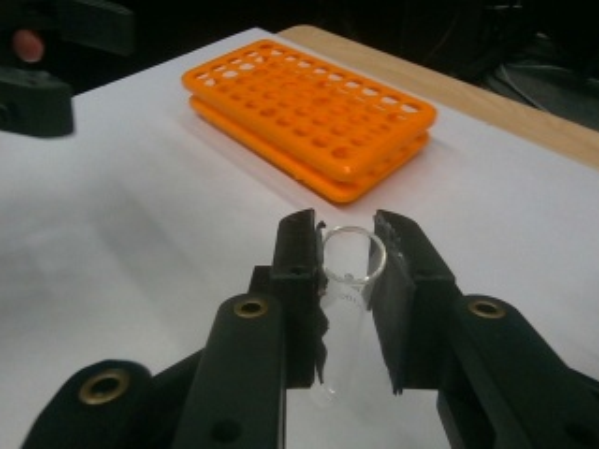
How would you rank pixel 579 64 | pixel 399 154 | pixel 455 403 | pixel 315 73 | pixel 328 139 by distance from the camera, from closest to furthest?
pixel 455 403 → pixel 328 139 → pixel 399 154 → pixel 315 73 → pixel 579 64

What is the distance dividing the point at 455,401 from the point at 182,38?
121.8 cm

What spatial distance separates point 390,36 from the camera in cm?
152.8

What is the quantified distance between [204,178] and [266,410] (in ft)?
1.138

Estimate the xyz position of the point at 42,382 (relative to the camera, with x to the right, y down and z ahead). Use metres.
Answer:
(-0.159, 0.098, 0.252)

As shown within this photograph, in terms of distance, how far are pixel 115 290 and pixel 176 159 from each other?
15.5 cm

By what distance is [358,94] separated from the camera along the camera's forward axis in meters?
0.379

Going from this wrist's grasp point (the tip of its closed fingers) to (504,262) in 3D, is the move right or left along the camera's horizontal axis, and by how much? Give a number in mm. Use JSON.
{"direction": "right", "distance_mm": 139}

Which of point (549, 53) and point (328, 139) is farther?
point (549, 53)

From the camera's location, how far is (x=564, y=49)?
1.551 m

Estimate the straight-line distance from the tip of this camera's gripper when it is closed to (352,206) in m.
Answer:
0.235

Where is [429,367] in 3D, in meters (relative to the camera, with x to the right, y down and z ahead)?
(0.026, 0.028, 0.080)

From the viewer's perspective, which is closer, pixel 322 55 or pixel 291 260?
pixel 291 260

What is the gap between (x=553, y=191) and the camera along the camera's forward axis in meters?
0.341

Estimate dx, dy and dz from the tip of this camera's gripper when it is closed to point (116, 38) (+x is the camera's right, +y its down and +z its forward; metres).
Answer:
(-0.115, -0.114, 0.122)

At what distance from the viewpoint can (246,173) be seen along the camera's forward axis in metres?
0.383

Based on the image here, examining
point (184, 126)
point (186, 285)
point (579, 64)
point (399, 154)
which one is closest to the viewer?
point (186, 285)

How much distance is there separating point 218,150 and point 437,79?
306 mm

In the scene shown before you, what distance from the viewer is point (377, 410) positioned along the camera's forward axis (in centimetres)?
22.9

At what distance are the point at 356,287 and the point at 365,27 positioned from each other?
5.484 feet

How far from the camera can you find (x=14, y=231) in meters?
0.346

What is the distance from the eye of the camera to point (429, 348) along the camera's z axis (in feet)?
0.257

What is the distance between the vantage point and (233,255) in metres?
0.314

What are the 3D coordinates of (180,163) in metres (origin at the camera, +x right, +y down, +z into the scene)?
(-0.116, -0.060, 0.400)

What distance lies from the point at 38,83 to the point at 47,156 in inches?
12.29

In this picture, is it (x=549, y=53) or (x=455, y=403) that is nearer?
(x=455, y=403)

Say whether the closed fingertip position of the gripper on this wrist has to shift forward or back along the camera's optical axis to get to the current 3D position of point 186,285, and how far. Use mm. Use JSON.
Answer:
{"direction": "forward", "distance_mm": 185}
